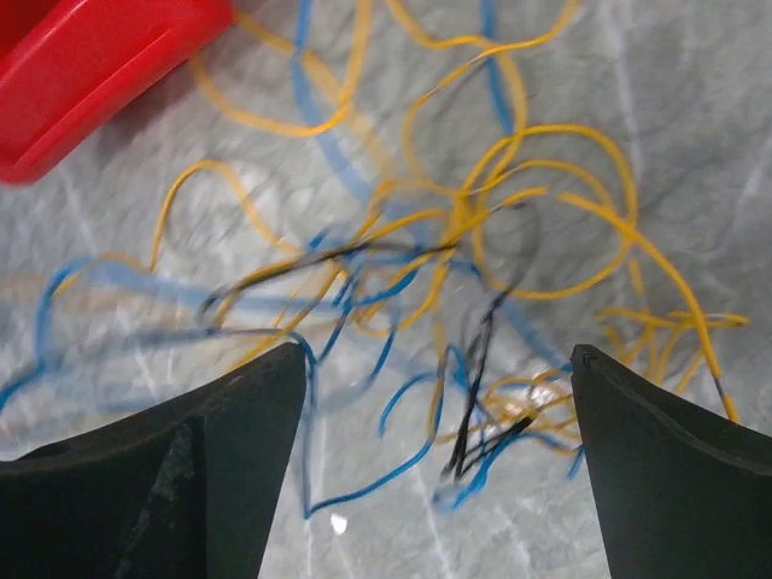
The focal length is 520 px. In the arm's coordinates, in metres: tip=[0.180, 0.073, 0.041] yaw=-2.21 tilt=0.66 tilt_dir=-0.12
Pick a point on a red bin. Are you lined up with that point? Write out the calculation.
Red bin: at (46, 63)
Spot straight below the gripper: (474, 313)
Error right in the picture ≈ -0.118 m
Error up in the picture ≈ 0.080 m
Picture right, in the arm's axes = (cos(yaw), sin(yaw)) = (cos(-2.21), sin(-2.21)) = (-0.597, -0.803)
Picture up, in the arm's axes = (-sin(yaw), cos(yaw)) = (0.803, -0.597)
Move = error right × picture right + error up × picture up = -0.118 × (-0.597, -0.803) + 0.080 × (0.803, -0.597) = (0.135, 0.047) m
New position = tip + move = (0.180, 0.073) + (0.135, 0.047) = (0.315, 0.120) m
Length of the move = √(0.135² + 0.047²) = 0.143 m
Lined up (within 0.02 m)? 0.143 ≥ 0.02, so no
